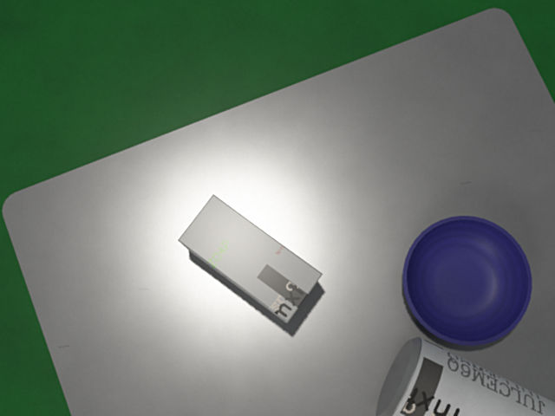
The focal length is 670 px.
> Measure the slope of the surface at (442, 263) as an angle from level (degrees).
0
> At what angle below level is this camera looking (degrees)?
80
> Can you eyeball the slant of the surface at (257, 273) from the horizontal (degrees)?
0
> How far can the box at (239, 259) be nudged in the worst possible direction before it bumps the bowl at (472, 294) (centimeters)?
6
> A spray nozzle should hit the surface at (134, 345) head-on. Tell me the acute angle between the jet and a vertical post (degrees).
0
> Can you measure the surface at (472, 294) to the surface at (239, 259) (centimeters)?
19
